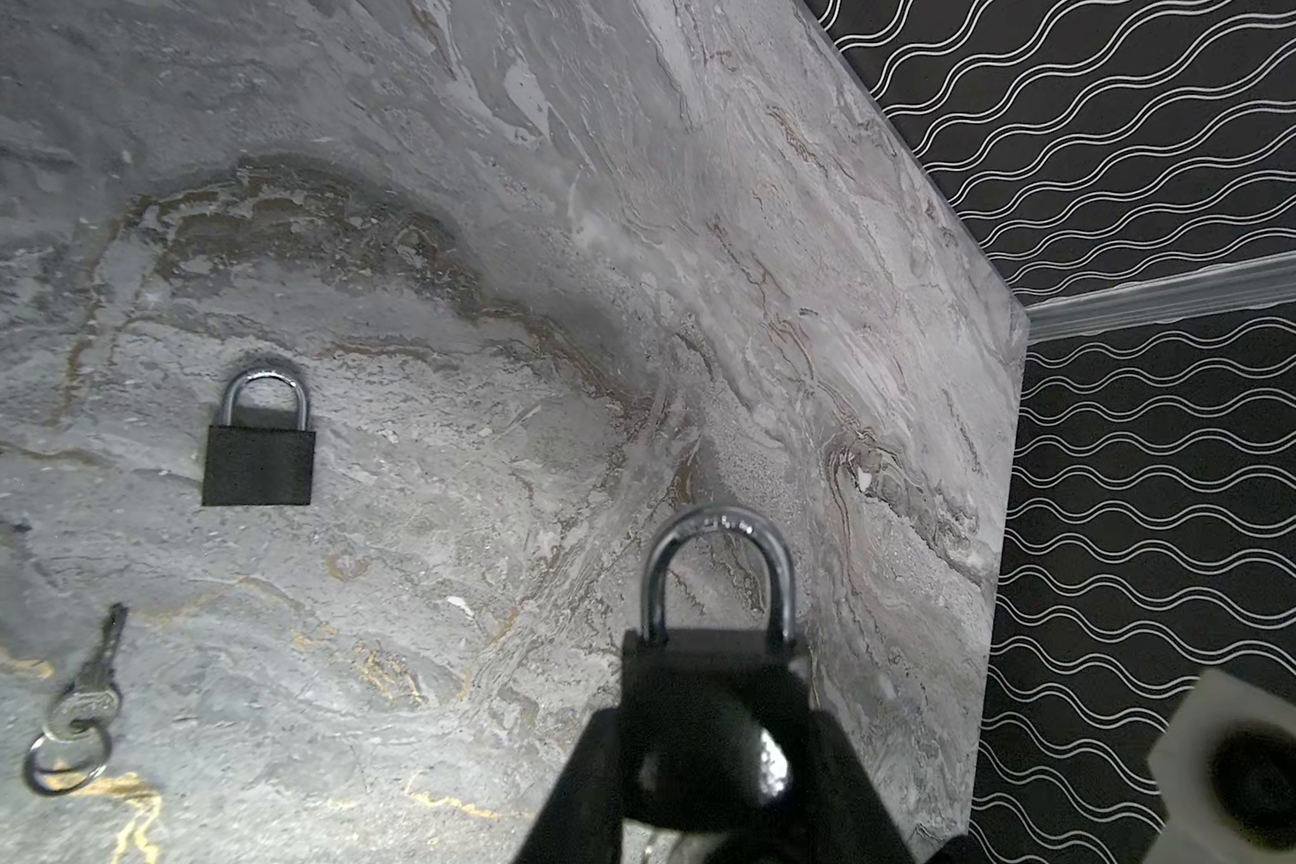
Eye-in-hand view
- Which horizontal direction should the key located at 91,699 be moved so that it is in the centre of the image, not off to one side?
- right
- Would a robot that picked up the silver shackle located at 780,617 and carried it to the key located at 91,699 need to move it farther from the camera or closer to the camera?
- farther
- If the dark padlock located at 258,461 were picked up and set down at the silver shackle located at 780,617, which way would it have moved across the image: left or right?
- right
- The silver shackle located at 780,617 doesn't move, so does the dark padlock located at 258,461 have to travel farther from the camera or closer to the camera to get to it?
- closer
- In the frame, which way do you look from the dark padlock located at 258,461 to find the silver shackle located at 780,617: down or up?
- down
